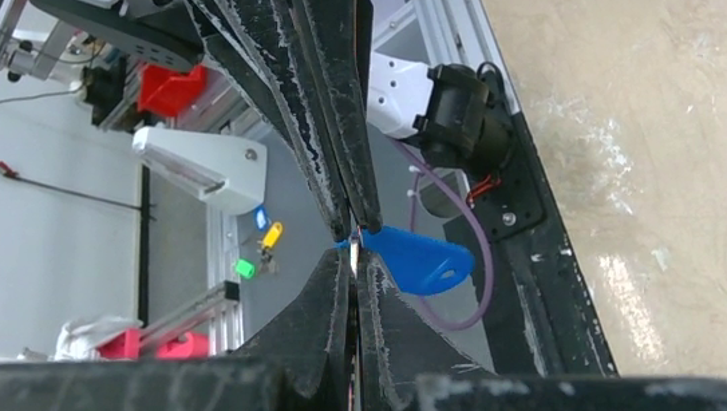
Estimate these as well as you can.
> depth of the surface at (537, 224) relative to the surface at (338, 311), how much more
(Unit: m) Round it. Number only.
0.48
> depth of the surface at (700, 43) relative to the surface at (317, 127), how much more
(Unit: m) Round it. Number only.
0.40
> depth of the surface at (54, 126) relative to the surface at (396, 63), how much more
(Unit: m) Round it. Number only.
2.33
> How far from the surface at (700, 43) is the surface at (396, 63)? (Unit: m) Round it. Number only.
0.28
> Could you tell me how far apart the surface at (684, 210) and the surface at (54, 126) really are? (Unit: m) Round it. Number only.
2.99
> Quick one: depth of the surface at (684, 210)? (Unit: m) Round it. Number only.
0.50
